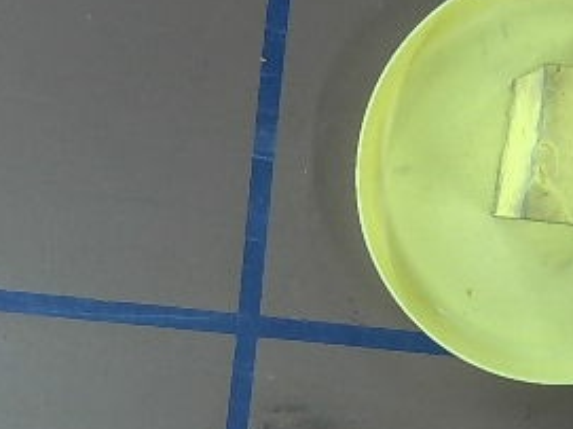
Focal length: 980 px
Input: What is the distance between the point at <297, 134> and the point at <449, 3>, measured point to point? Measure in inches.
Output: 3.4 inches
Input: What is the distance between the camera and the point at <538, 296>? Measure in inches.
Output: 17.4 inches
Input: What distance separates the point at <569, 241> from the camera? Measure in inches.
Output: 17.4 inches
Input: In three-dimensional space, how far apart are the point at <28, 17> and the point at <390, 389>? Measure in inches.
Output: 9.1 inches
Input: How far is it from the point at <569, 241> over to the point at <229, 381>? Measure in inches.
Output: 6.6 inches
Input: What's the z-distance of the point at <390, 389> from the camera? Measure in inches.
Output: 17.5 inches
